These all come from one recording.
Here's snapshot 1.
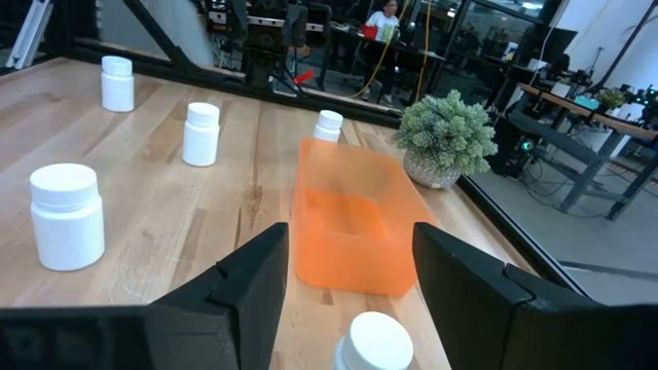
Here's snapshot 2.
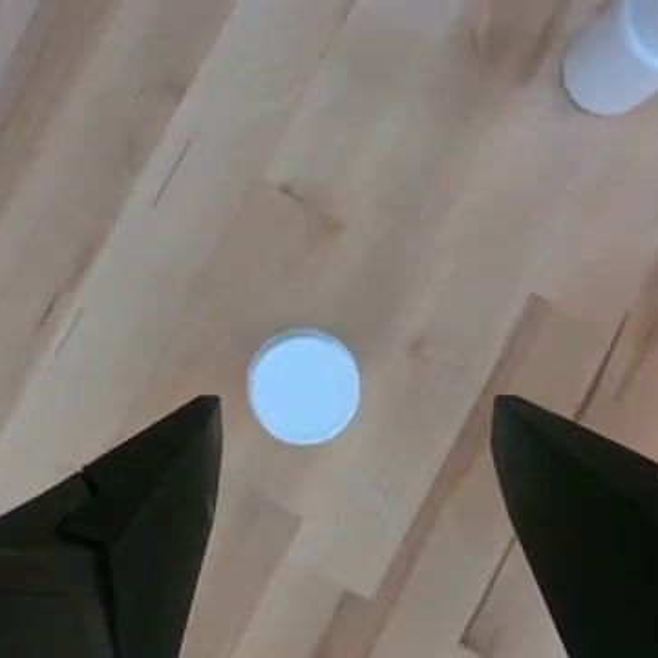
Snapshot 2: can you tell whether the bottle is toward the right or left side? right
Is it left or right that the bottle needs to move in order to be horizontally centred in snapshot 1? right
